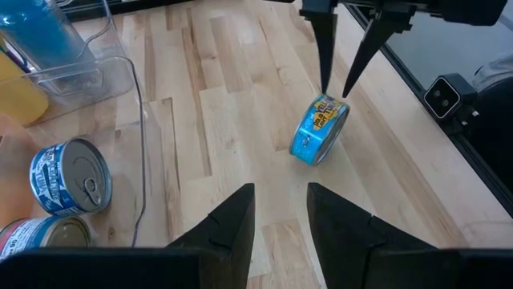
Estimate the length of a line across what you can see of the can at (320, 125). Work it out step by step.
Physical size: about 7.5 cm
Edges: (301, 159), (335, 100)
Size in pixels = sqrt((335 - 301)^2 + (159 - 100)^2) = 68 px
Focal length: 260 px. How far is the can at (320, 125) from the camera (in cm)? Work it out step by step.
Depth = focal length * physical size / size in pixels = 260 * 7.5 / 68 = 28.7 cm
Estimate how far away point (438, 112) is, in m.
0.35
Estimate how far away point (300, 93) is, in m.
0.40
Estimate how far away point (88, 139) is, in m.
0.38
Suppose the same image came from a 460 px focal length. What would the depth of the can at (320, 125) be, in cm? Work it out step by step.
Depth = focal length * physical size / size in pixels = 460 * 7.5 / 68 = 50.7 cm
